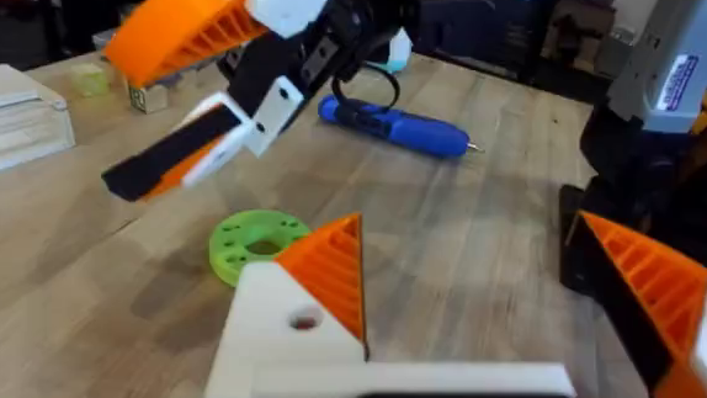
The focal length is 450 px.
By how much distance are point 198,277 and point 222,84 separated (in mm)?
388

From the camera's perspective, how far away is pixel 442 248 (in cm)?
44.3

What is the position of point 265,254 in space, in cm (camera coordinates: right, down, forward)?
(-7.6, 4.8, 39.2)

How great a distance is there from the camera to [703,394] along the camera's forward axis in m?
0.126

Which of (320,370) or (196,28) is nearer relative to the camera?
(320,370)

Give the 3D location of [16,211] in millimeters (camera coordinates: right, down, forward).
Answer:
(-288, 11, 389)

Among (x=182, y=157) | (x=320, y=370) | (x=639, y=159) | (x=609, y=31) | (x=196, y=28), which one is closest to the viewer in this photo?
(x=320, y=370)

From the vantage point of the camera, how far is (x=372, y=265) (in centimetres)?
40.6

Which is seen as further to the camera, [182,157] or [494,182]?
[494,182]

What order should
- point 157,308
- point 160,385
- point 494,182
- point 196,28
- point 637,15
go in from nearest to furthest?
point 196,28 → point 160,385 → point 157,308 → point 494,182 → point 637,15

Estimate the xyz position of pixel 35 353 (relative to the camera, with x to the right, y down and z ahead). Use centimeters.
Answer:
(-20.4, 9.9, 28.9)

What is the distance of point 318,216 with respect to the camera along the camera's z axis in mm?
452

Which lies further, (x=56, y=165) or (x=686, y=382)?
(x=56, y=165)

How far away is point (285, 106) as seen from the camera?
0.274 meters

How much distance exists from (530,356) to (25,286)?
38.4 centimetres

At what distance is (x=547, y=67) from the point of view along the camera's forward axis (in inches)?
70.18

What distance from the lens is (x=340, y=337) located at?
118mm

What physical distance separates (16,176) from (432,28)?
39.8cm

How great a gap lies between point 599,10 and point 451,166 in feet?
5.047

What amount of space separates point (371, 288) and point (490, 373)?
0.282 meters

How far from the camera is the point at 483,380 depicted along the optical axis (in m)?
0.101

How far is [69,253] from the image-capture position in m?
0.362

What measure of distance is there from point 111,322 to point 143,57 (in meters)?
0.218
